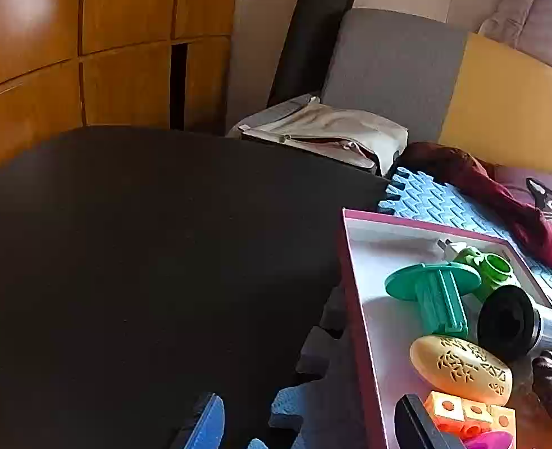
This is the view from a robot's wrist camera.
Query: Say the depth of the point at (135, 73). I need it in mm.
Result: 923
Query: how much further back is the point at (320, 254) compared to the point at (172, 336)
I need it in mm.
Result: 91
Query: What distance separates the pink-rimmed box at (369, 365) from the camera? I need it in mm.
Result: 166
Query: Find the depth of the point at (186, 378). I need it in mm.
Result: 193
Query: Say the depth of the point at (503, 410). I need it in mm.
Result: 147
Query: How far back from the lens is the point at (425, 277)? I need it in mm.
Result: 229
Query: How far away does the point at (471, 366) sit from the point where this was shot? I need it in mm.
Result: 168
